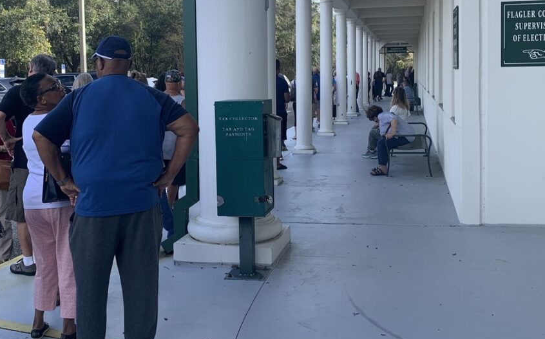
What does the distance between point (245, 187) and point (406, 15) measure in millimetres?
20378

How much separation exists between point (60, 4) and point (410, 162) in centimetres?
3018

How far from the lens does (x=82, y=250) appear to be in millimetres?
3668

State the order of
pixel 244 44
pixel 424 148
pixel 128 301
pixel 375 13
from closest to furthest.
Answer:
pixel 128 301 → pixel 244 44 → pixel 424 148 → pixel 375 13

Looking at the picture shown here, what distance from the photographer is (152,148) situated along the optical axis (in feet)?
12.1

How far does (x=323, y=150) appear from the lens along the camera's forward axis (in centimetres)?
1415

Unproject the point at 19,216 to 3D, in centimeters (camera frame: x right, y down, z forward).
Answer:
(-207, 38, 564)

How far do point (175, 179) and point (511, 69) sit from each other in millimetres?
3405

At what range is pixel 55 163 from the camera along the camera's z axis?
3736 millimetres

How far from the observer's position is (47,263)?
4317 mm

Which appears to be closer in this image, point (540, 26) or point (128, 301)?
point (128, 301)

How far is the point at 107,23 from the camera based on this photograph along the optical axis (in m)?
38.0

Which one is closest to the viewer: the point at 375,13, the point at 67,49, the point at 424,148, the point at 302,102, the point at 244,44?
the point at 244,44

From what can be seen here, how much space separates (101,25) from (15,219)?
112 feet

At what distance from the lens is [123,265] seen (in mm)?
3785

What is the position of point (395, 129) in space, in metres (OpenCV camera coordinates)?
(1.84, -0.60, 10.44)

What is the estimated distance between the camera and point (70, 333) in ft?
14.1

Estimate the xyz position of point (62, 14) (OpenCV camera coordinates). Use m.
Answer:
(-10.69, -7.86, 35.06)

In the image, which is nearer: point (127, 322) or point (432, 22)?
point (127, 322)

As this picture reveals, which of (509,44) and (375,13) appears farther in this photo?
(375,13)

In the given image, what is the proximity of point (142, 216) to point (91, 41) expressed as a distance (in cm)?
3768

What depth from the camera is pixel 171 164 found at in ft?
12.6

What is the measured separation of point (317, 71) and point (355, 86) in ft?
16.3
